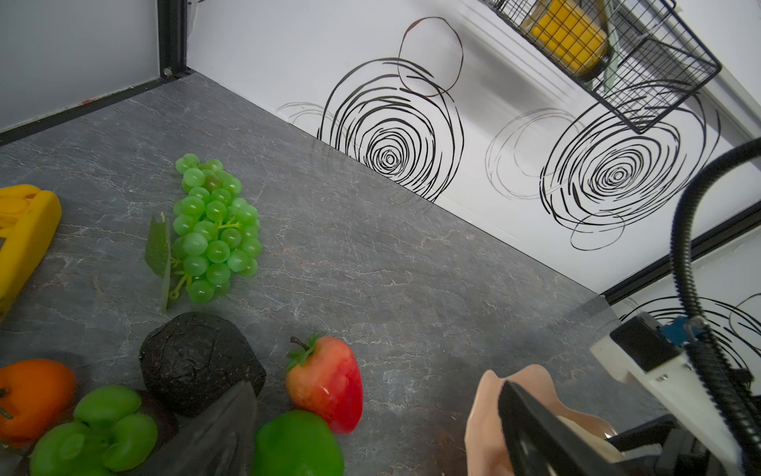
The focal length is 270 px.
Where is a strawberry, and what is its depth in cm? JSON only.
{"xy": [325, 383], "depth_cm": 20.6}
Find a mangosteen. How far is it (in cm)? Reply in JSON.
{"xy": [98, 428], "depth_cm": 12.7}
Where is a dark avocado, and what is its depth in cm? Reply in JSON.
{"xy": [197, 367], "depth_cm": 16.9}
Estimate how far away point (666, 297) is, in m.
0.69
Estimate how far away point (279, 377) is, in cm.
23.5
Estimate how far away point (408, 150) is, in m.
0.59
